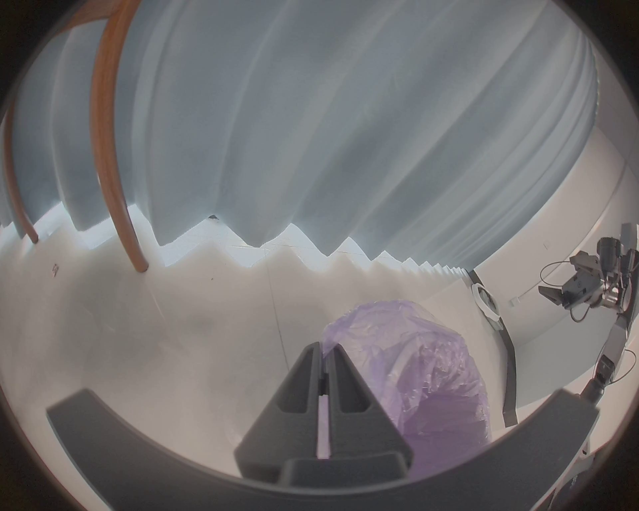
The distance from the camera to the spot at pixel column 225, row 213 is 13.1 in.
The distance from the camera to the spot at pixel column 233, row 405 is 7.7 in.
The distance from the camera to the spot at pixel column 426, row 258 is 31.8 in.
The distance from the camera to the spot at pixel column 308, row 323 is 14.1 in.
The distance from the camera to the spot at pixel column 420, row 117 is 9.7 in.
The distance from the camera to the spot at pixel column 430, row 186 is 16.1 in.
